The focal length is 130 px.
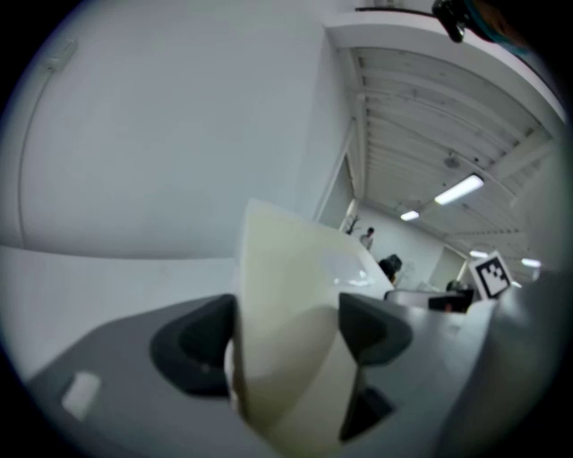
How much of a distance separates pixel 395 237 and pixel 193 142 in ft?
18.718

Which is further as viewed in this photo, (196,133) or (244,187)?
(244,187)

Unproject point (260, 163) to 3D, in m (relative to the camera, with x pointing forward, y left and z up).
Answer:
(0.624, 0.134, 0.325)

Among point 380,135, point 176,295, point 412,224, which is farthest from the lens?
point 412,224

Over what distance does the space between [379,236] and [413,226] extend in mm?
1389

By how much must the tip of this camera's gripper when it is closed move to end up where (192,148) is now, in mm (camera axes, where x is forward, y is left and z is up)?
(246, 327, 323)

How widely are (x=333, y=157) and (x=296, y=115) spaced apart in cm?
83.0

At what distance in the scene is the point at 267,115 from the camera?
517mm

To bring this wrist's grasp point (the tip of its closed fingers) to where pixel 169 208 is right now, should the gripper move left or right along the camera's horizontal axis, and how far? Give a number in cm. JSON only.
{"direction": "left", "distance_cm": 41.4}

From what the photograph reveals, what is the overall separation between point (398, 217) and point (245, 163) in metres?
5.599

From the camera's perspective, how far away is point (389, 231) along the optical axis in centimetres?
425.1

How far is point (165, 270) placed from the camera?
290 mm

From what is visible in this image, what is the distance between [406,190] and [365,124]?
225.0 centimetres

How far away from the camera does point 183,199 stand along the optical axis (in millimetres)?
404

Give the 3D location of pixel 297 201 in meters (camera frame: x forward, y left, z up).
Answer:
(1.088, -0.081, 0.218)

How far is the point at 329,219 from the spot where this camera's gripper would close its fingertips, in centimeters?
285.6

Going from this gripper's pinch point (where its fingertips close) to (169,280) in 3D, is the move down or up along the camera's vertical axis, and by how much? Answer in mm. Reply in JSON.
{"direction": "down", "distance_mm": 84}

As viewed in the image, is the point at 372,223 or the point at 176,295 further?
the point at 372,223

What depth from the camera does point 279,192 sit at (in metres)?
0.847

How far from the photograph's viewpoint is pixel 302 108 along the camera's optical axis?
2.151ft

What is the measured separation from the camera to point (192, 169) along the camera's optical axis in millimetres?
388

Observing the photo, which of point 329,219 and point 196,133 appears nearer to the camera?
point 196,133

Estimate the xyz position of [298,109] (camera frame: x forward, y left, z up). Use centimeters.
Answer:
(63.8, -6.3, 70.1)

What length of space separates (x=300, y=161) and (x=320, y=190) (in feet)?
1.886

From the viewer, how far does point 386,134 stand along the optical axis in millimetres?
1454

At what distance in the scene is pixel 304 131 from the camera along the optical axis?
779 millimetres

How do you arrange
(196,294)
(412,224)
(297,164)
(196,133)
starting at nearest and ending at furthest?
(196,294), (196,133), (297,164), (412,224)
